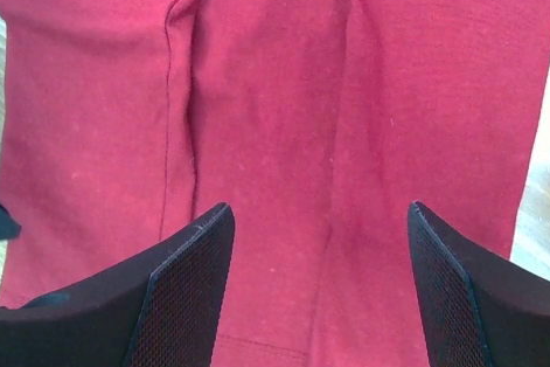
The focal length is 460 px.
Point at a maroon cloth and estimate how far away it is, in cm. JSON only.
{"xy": [313, 50], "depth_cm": 22.3}
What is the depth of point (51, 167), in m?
0.26
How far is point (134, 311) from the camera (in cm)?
7.7
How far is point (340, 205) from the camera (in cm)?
23.6
